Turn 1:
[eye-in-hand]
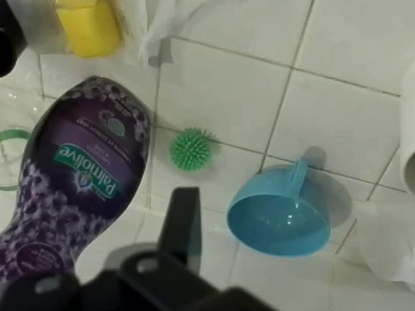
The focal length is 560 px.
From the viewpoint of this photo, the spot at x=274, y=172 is 21.0 inches away.
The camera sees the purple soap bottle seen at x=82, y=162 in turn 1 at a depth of 18.1 inches.
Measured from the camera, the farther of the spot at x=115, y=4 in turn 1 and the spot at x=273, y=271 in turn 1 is the spot at x=273, y=271 in turn 1.
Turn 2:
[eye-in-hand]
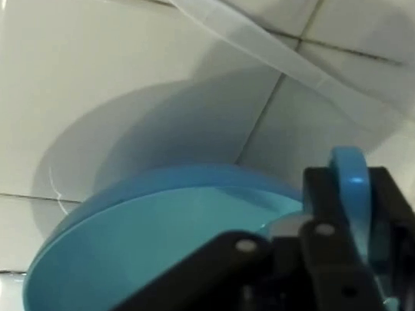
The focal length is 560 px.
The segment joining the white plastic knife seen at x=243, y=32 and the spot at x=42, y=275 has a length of 5.1 inches.
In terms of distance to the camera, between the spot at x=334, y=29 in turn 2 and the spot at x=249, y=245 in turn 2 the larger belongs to the spot at x=334, y=29 in turn 2.
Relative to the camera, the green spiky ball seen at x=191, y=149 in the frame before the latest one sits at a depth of 20.5 inches.
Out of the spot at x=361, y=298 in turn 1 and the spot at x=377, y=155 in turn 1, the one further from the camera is the spot at x=361, y=298 in turn 1.
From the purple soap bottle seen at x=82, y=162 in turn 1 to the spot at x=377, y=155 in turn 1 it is 10.2 inches.
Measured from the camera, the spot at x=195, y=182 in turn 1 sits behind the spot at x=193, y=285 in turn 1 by 19.3 inches.
